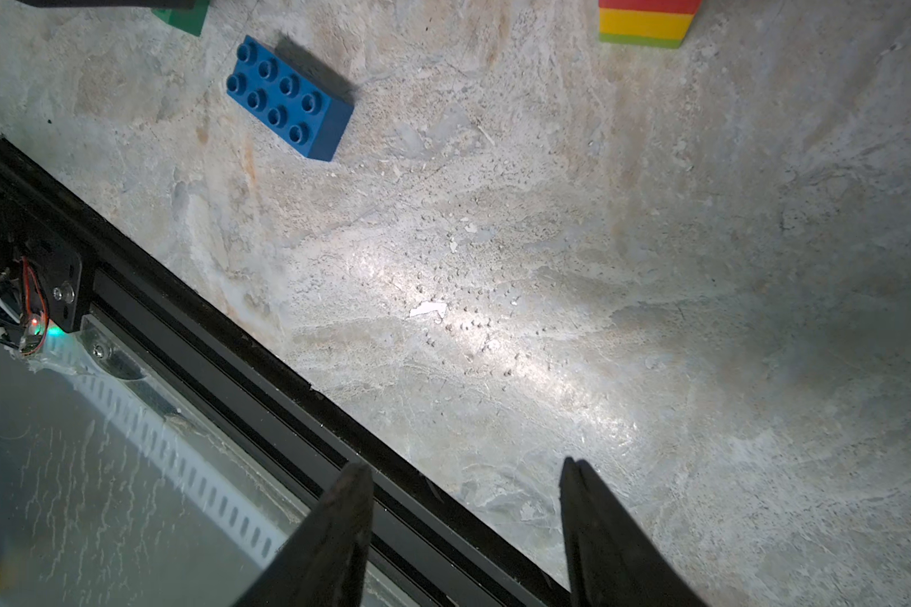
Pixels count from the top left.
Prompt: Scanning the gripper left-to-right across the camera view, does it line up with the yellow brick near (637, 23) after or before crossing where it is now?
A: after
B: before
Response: A

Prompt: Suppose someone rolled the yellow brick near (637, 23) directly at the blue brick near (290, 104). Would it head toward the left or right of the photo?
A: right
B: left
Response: B

